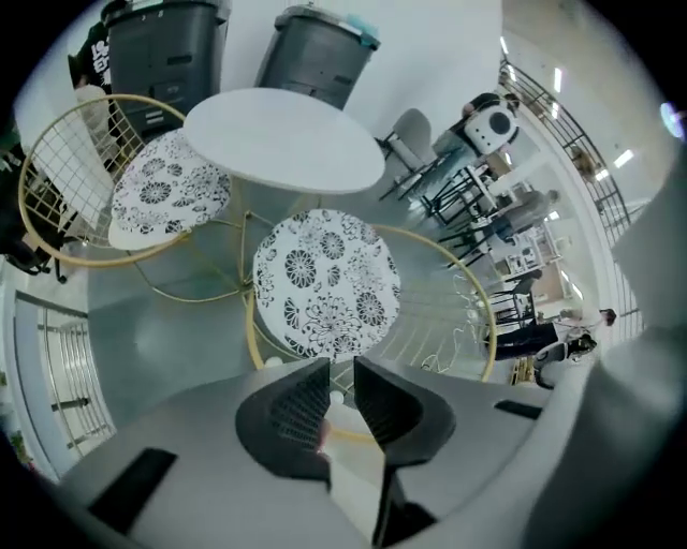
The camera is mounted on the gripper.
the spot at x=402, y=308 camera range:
116 centimeters
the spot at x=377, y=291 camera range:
46 centimeters
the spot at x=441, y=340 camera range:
131 centimeters
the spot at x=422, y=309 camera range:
126 centimeters
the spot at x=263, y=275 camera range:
32 centimeters
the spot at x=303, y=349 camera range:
32 centimeters
